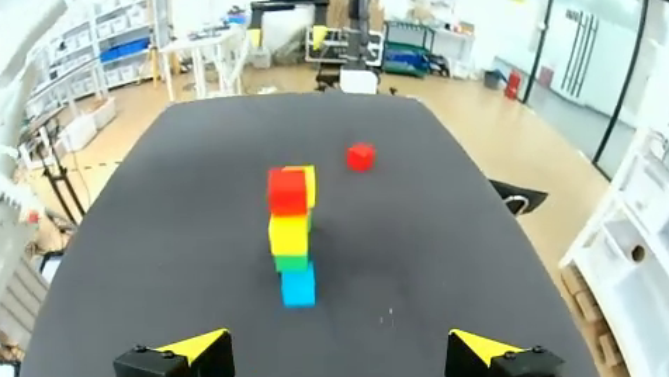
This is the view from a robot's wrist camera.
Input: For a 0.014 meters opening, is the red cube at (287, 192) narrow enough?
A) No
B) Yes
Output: A)
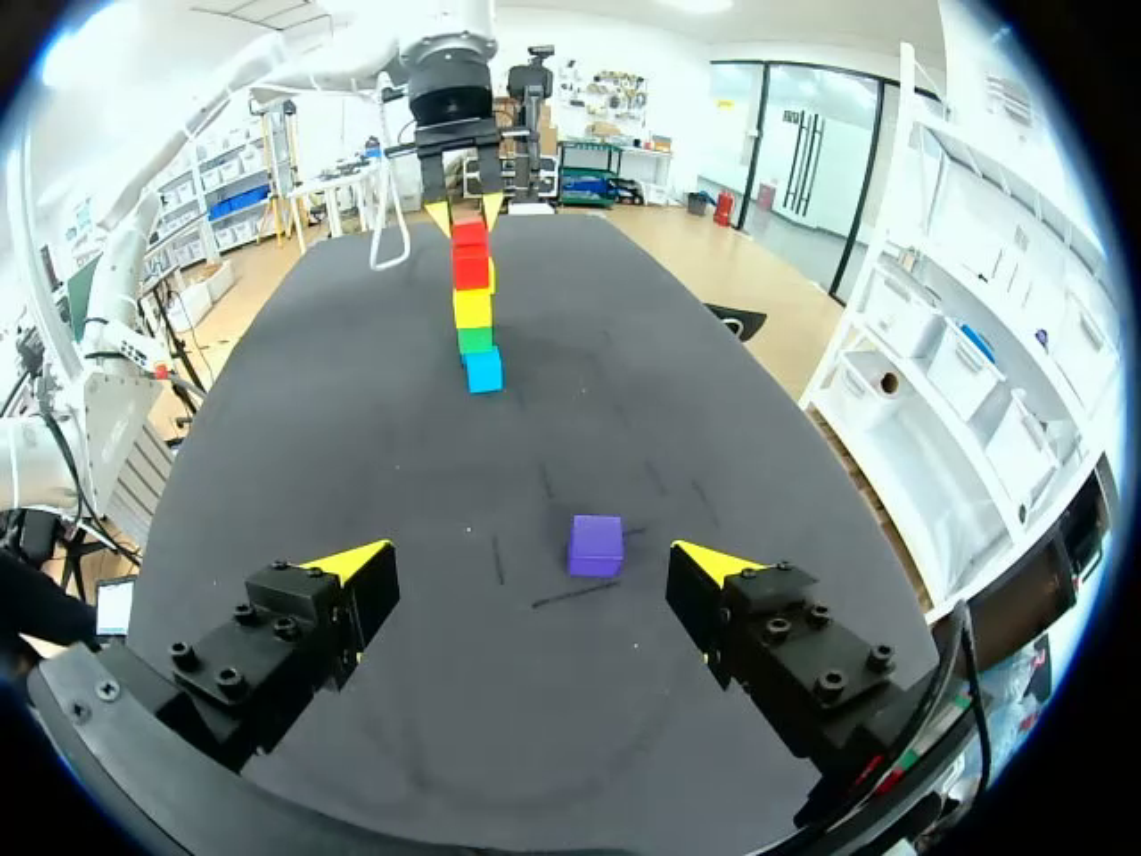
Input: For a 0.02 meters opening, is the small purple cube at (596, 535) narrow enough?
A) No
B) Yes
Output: A)
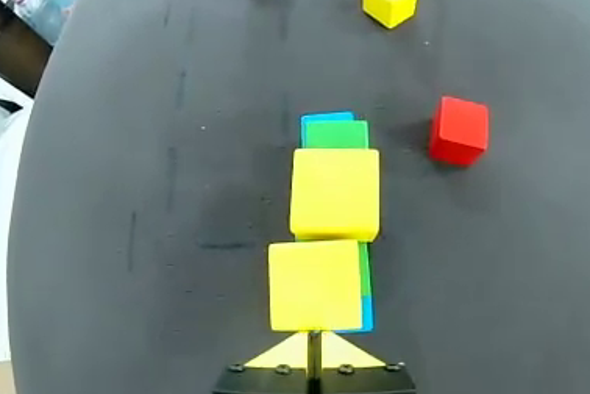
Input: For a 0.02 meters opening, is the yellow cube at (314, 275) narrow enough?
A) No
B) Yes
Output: A)
